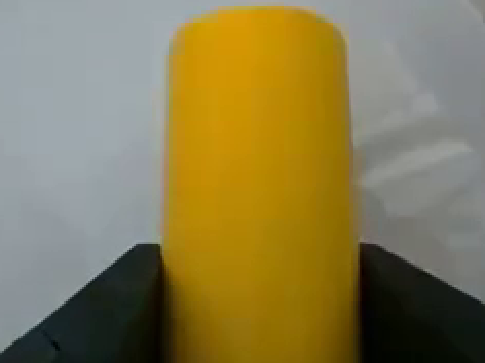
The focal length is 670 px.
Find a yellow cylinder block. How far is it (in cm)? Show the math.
Position in the image: (259, 236)
Endpoints: (165, 221), (354, 221)
Apparent size = 354 - 165 = 189 px
Real size ≈ 2.7 cm
Depth = focal length * real size / apparent size = 670 * 2.7 / 189 = 9.6 cm
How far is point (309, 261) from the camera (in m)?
0.090
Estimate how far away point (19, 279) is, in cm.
14.8
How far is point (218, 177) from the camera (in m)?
0.094
